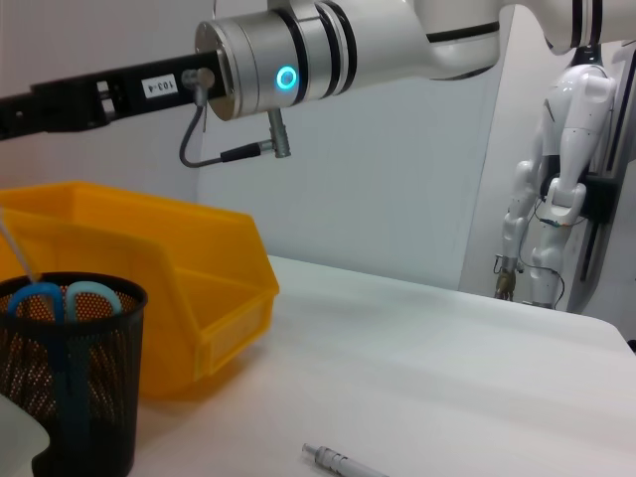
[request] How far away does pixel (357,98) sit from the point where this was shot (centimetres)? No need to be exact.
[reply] Approx. 83 centimetres.
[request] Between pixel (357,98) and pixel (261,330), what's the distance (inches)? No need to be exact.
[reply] Approx. 17 inches.
